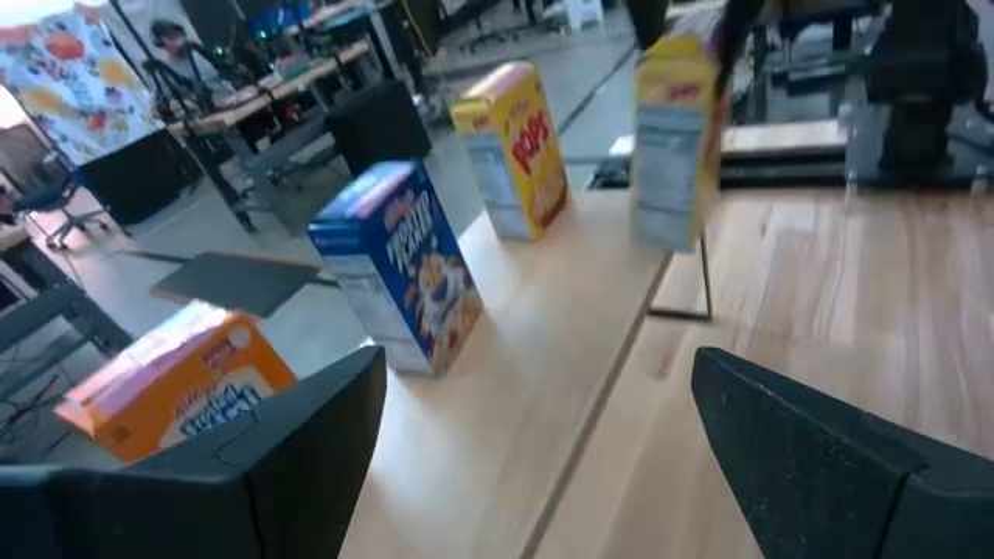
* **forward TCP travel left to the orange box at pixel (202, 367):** 4 inches
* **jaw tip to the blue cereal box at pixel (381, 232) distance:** 7 inches
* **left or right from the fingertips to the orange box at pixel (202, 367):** Left
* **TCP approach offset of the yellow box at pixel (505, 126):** 12 inches
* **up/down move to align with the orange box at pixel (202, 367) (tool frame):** 2 inches down
